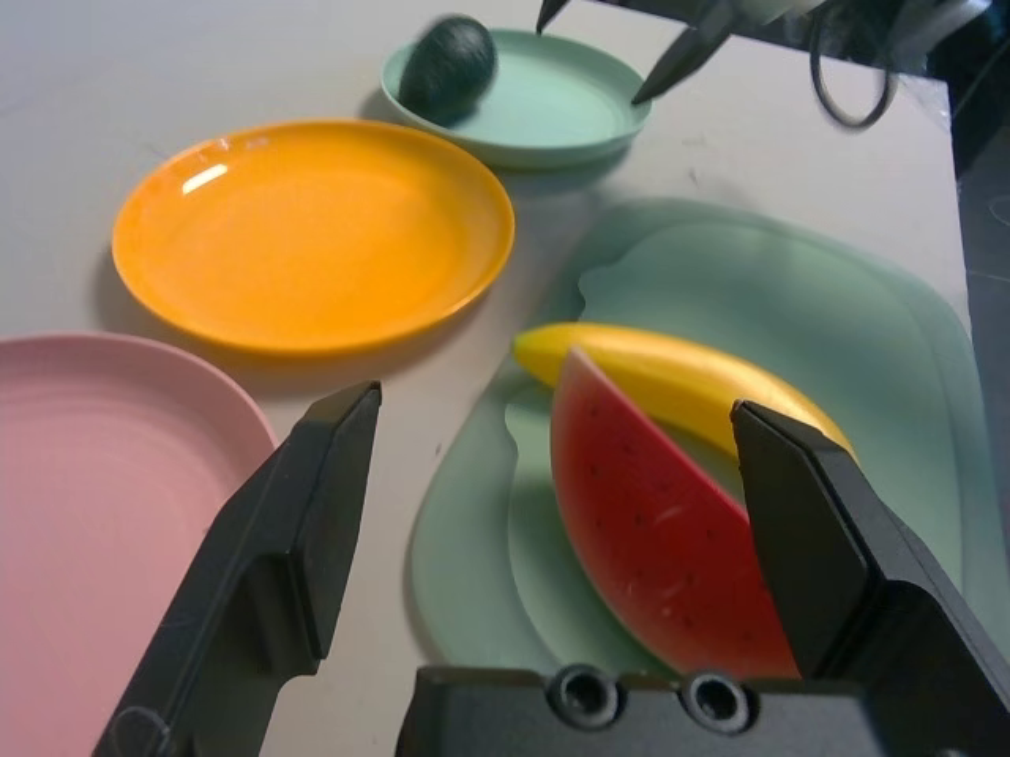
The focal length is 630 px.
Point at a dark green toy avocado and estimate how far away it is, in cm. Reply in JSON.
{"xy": [447, 68], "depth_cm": 40.7}
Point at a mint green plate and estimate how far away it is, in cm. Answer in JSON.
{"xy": [551, 100], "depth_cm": 45.9}
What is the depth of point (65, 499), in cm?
21.2
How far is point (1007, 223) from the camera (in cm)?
198.7
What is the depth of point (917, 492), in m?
0.246
